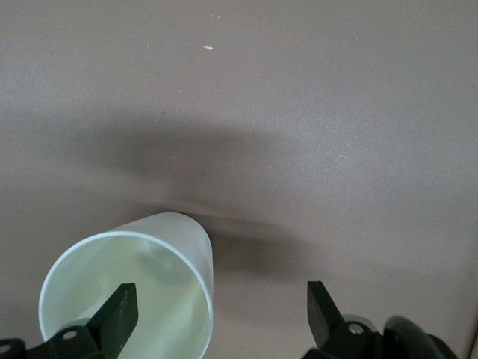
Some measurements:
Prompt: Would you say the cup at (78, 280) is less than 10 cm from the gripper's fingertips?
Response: Yes

